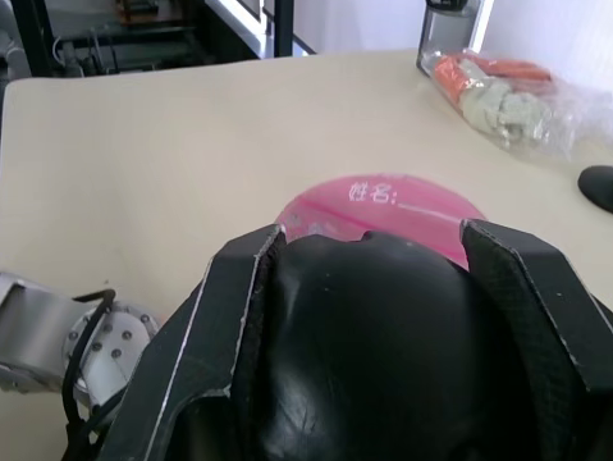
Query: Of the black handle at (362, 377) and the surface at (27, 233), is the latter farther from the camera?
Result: yep
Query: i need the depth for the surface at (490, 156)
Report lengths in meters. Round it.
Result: 0.66 m
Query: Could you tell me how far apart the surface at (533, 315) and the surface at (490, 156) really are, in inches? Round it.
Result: 25 in
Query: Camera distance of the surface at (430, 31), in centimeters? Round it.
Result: 81 cm
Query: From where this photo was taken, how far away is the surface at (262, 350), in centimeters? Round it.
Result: 7 cm
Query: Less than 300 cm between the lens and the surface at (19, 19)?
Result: yep
